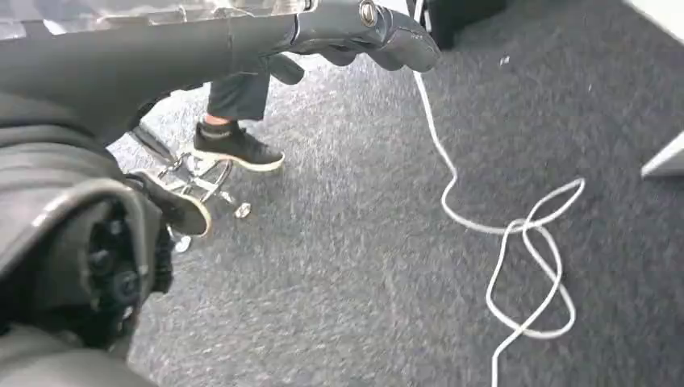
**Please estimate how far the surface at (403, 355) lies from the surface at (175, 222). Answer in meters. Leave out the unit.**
0.611

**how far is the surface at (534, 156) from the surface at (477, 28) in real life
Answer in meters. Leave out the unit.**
0.559

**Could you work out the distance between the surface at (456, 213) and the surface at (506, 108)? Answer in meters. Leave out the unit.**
0.326

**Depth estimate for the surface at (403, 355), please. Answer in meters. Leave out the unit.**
0.610

